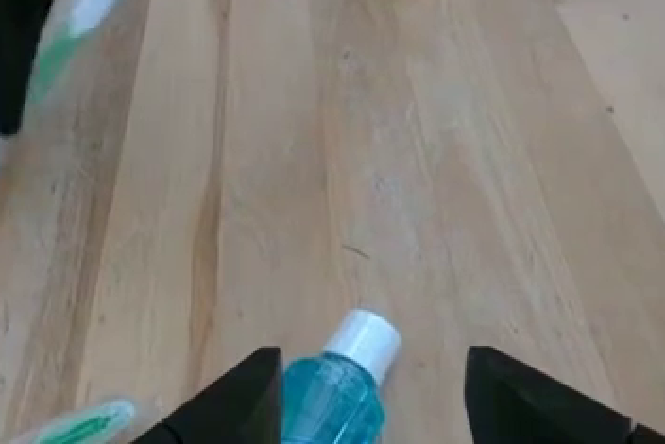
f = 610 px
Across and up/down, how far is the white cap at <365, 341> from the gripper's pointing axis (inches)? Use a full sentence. To line the gripper up with the white cap at <365, 341> in its own frame, it should move 0.2 inches to the right and 1.5 inches down.
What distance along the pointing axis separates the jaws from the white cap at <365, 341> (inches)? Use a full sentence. In the gripper's forward direction, the gap from the tips to the white cap at <365, 341> measures 3.3 inches.
